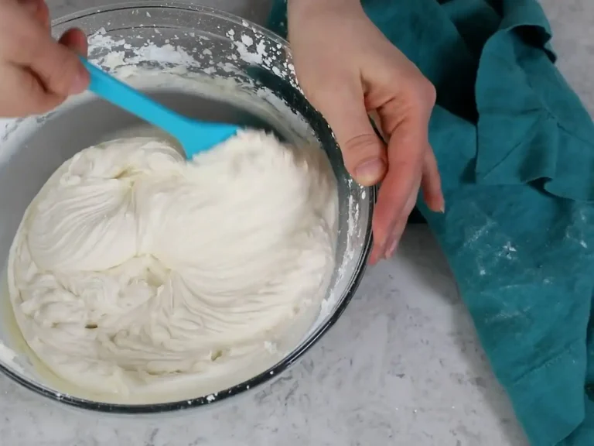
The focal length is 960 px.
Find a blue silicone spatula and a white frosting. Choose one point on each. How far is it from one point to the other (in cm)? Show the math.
Blue silicone spatula: at (158, 114), depth ≈ 55.6 cm
White frosting: at (172, 264), depth ≈ 58.1 cm
Difference in the image plane ≈ 8.9 cm
Depth difference = 58.1 - 55.6 = 2.5 cm
Total distance = √(difference in the image plane² + depth difference²) = √(8.9² + 2.5²) = 9.2 cm
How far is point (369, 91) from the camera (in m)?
0.537
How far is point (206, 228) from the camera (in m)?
0.575
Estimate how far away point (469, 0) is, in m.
0.624
